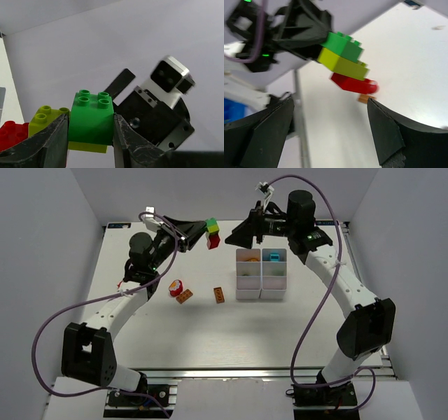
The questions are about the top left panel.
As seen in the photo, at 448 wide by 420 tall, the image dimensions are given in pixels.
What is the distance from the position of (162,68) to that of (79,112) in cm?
19.0

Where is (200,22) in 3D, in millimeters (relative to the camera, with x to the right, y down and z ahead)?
(354, -244, 827)

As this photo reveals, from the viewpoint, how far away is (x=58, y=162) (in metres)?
0.100

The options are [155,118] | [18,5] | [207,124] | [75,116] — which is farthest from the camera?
[207,124]

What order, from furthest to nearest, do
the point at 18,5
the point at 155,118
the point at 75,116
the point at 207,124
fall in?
the point at 207,124
the point at 18,5
the point at 155,118
the point at 75,116

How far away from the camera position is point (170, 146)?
25.9 centimetres

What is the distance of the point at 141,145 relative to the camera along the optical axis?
0.086 m

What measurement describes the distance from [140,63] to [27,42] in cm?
48.5

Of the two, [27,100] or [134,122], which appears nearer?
[134,122]

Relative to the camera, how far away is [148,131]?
279 millimetres

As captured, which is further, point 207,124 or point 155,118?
point 207,124

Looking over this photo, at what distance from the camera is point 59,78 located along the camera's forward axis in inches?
32.16

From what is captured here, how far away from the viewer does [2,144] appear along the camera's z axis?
0.495ft

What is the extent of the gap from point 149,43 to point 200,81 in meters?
0.255

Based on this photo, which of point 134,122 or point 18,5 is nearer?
point 134,122

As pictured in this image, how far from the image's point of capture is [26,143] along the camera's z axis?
8.4cm

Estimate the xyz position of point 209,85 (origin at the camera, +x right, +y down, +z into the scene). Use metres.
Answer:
(0.385, 0.007, 0.803)

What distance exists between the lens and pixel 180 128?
0.262 meters

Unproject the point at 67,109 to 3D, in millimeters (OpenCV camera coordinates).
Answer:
(-40, 22, 170)

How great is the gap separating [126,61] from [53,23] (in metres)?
0.350

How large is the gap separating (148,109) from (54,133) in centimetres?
22.1

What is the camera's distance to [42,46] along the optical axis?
0.826m

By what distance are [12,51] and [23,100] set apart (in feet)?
0.711
